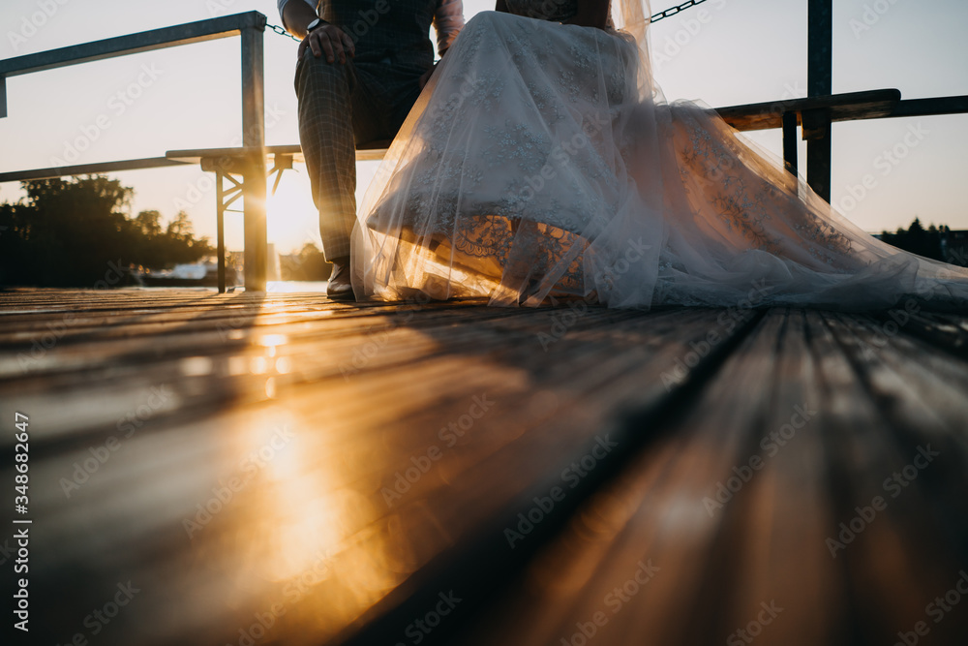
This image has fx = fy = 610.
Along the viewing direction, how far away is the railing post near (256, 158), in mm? 2383 mm
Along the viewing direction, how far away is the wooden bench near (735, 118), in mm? 1694 mm
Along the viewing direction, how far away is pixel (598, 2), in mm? 1357 mm
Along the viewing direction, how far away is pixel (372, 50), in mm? 1499 mm
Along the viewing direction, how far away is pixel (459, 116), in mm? 1165 mm
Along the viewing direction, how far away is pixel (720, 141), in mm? 1356 mm
